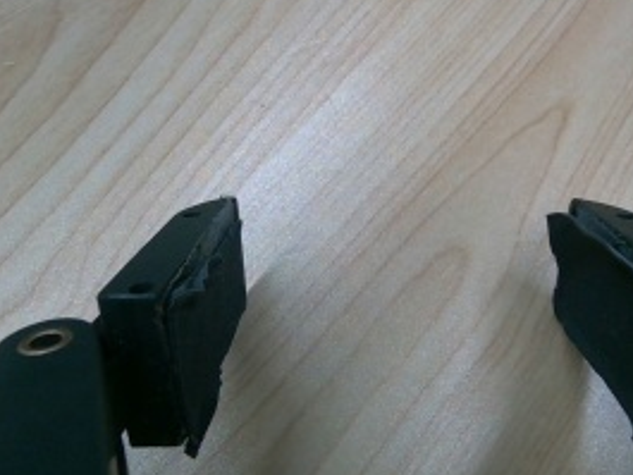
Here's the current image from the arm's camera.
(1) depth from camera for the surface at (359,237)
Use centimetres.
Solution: about 11.1 centimetres
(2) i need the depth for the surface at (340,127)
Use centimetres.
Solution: about 12.5 centimetres
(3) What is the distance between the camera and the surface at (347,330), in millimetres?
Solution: about 102 millimetres
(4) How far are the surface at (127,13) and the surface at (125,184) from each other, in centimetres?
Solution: about 5.7 centimetres
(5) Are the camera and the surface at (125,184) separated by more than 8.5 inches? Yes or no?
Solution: no
